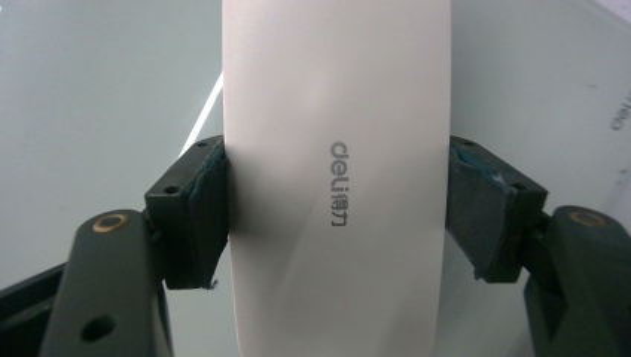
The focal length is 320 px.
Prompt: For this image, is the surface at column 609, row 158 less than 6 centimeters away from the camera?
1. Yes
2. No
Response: 2

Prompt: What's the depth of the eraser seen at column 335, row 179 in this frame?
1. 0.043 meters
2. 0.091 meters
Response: 2

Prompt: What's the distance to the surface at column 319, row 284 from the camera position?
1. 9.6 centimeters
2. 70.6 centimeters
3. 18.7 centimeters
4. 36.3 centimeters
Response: 1

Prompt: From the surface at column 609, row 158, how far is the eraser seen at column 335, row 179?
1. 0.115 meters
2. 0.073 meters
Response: 1

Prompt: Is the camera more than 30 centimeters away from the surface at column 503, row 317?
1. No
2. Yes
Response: 1

